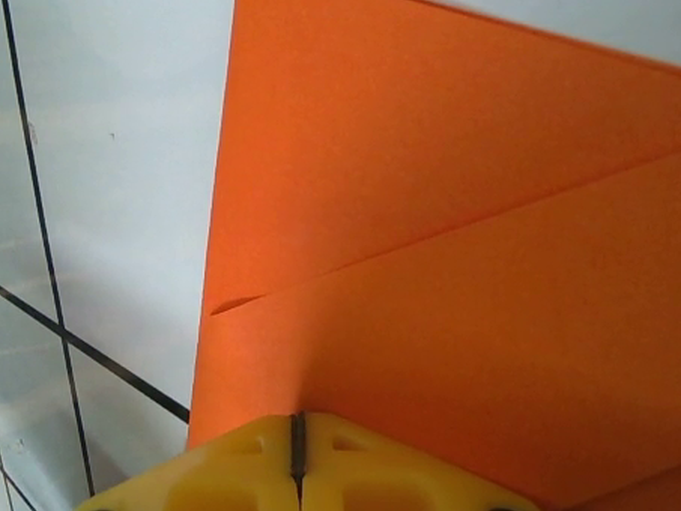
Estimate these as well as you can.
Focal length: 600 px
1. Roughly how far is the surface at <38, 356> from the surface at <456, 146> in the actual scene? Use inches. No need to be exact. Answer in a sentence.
Between the surface at <38, 356> and the surface at <456, 146>, the distance is 6 in.
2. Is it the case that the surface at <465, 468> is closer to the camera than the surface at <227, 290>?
yes
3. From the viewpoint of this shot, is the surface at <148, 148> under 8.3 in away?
yes
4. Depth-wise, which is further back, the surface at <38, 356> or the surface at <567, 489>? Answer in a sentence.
In this photo, of the surface at <38, 356> and the surface at <567, 489>, the more distant one is the surface at <38, 356>.
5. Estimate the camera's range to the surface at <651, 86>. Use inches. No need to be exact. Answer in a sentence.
Measured from the camera, the surface at <651, 86> is 2 in away.
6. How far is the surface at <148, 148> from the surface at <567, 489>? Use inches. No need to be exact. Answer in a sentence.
The actual distance between the surface at <148, 148> and the surface at <567, 489> is close to 3 in.
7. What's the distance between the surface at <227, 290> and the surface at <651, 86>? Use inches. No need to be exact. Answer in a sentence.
The surface at <651, 86> lies at a distance from the surface at <227, 290> of about 3 in.
